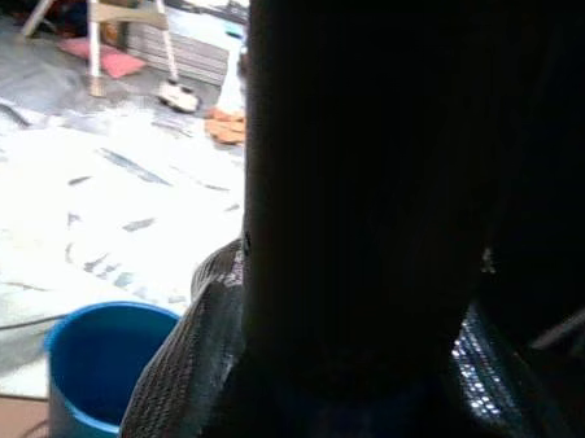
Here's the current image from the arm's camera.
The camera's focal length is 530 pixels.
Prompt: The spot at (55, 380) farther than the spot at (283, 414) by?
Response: 71.0 cm

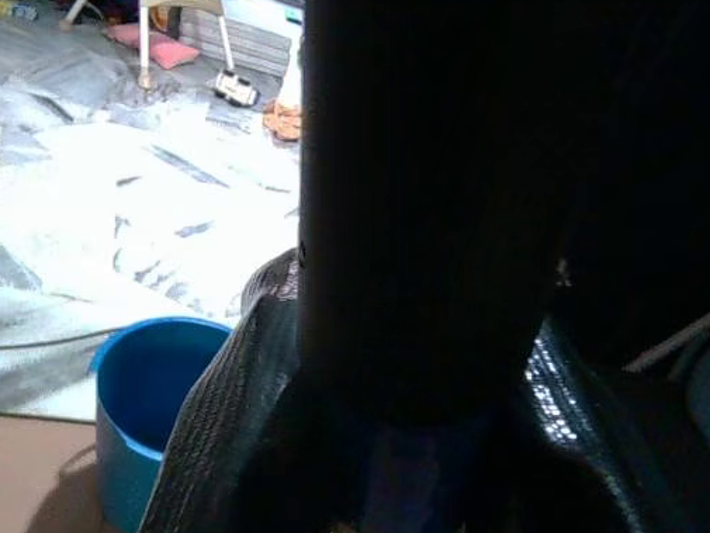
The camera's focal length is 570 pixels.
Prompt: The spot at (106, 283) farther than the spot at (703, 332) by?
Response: 31.7 cm

